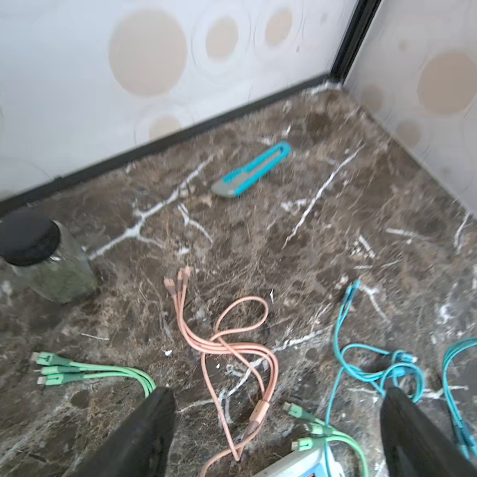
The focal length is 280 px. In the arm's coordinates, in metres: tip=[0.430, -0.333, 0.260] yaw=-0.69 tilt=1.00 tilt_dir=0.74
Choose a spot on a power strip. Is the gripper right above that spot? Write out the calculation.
Power strip: pixel (298, 473)
Spot straight below the gripper: (225, 413)
Gap right in the image ~ 0.071 m
Gap up in the image ~ -0.048 m
Image right, in the arm's axes = (cos(yaw), sin(yaw)) = (cos(-0.69), sin(-0.69)) = (0.771, -0.637)
Image up, in the arm's axes = (-sin(yaw), cos(yaw)) = (0.637, 0.771)
Move = gap right * image right + gap up * image up = 0.071 * (0.771, -0.637) + (-0.048) * (0.637, 0.771) = (0.024, -0.082) m
Goal = tip + move = (0.430, -0.333) + (0.024, -0.082) = (0.454, -0.415) m
Length of the move = sqrt(0.024**2 + (-0.082)**2) = 0.085 m
Lined up (within 0.02 m)? 0.085 >= 0.02, so no
